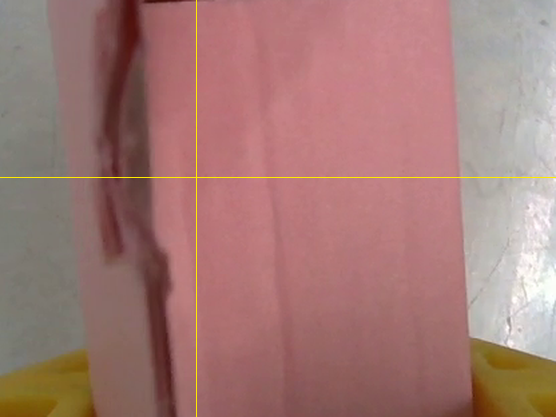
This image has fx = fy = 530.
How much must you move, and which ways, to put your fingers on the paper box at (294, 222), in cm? 0.0 cm to the right, 4.1 cm up and 1.7 cm back
